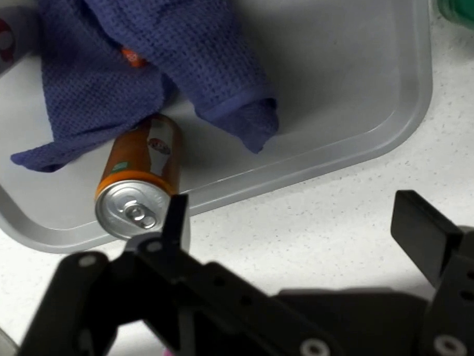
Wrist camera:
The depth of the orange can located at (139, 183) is 24.6 cm.
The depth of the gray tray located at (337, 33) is 30.2 cm.
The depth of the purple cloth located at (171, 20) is 22.3 cm.
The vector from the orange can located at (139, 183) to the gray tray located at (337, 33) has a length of 19.6 cm.
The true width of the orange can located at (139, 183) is 5.4 cm.
